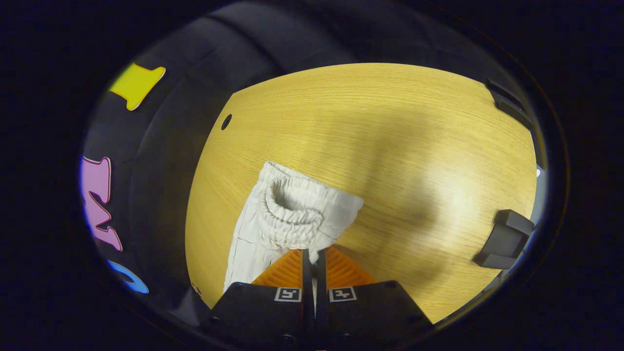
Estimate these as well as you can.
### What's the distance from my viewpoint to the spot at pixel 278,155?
0.209 metres

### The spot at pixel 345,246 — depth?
0.128 metres

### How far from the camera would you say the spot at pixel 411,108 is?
0.123 metres

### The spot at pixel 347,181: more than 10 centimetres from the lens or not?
yes

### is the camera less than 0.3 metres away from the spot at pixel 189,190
no

